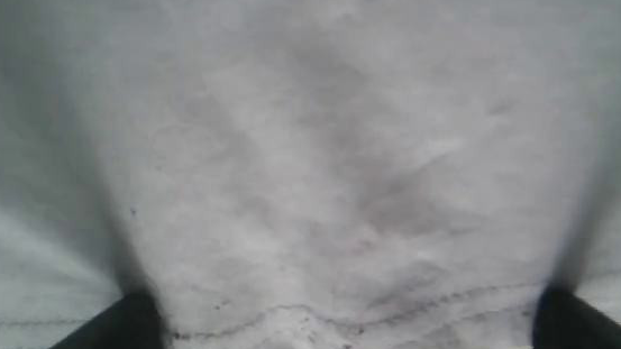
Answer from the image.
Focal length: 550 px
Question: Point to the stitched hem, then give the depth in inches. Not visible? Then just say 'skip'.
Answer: <346, 337>, 4.6 inches

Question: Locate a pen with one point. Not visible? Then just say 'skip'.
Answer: skip

